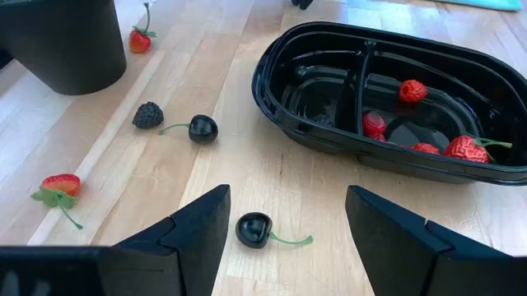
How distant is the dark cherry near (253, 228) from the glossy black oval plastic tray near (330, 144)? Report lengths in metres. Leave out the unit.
0.084
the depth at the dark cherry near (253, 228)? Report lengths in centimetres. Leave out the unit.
18.0
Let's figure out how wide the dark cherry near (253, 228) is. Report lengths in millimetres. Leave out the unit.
24
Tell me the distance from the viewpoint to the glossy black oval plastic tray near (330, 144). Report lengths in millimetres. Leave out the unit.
201
